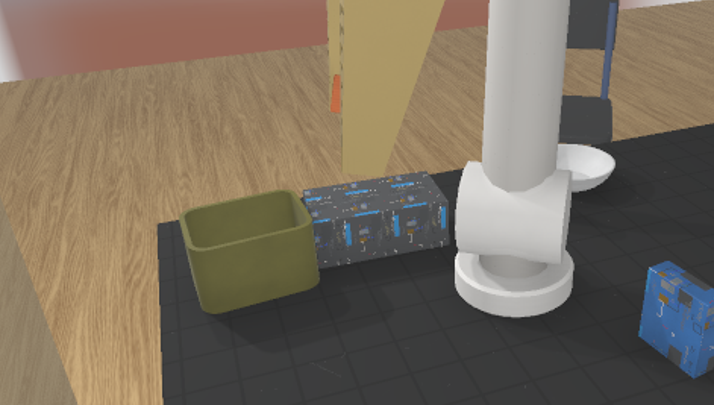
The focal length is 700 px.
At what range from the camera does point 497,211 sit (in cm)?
72.8

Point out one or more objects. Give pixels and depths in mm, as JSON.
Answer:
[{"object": "bin", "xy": [253, 258], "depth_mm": 805}, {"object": "box", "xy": [376, 219], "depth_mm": 869}]

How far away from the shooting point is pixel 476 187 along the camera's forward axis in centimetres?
74.1

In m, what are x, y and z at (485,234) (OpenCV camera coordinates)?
(0.139, 0.034, 0.740)

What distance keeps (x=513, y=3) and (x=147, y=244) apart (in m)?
2.359

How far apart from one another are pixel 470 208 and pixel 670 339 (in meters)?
0.244

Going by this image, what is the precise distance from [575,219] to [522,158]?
0.272 metres

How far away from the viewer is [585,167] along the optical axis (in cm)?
105.9

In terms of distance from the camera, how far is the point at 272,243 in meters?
0.804

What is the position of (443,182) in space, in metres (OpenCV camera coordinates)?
(0.134, -0.031, 1.073)

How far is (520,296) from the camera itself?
2.441 feet

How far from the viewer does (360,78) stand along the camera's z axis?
0.721 ft

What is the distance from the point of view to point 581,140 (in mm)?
2286

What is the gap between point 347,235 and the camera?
872 mm
